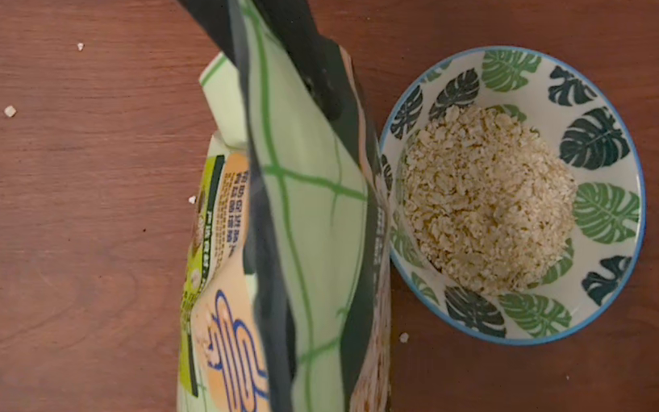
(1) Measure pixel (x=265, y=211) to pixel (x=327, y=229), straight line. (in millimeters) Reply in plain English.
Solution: The distance of pixel (x=265, y=211) from pixel (x=327, y=229) is about 16 millimeters.
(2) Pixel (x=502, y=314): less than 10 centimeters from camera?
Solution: no
